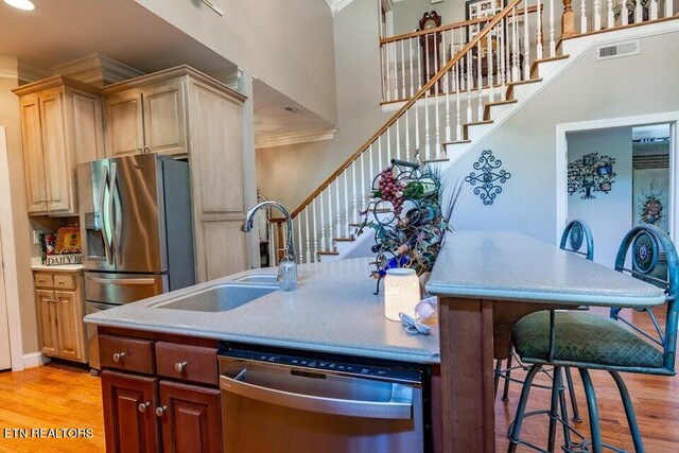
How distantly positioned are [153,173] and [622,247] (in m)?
2.75

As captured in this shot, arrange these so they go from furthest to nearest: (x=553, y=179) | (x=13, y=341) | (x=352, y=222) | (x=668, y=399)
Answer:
1. (x=352, y=222)
2. (x=553, y=179)
3. (x=13, y=341)
4. (x=668, y=399)

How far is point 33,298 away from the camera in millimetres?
3105

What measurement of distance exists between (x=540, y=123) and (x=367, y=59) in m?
2.95

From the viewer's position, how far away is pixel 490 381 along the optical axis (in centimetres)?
76

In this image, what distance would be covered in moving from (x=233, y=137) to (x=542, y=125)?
3191 mm

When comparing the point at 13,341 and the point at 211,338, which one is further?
the point at 13,341

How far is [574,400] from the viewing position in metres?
1.78

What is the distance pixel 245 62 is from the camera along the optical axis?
339cm

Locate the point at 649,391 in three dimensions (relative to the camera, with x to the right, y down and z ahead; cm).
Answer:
(202, 108, 225)

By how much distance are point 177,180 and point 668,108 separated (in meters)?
4.54

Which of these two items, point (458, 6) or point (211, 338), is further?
point (458, 6)

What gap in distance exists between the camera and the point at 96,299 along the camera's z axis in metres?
2.79

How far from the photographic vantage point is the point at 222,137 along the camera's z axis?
3.11 metres

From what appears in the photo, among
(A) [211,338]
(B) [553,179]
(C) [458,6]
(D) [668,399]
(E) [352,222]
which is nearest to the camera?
(A) [211,338]

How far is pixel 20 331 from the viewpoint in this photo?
302cm

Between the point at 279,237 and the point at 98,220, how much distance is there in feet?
8.76

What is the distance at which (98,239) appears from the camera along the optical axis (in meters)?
2.84

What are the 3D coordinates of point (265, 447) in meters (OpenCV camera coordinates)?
(-0.21, 0.64, 1.00)

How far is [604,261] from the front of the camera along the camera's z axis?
15.9 ft

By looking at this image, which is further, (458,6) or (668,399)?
(458,6)

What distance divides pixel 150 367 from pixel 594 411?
1.47 meters

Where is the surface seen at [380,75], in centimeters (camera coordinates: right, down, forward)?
(65, -239, 547)
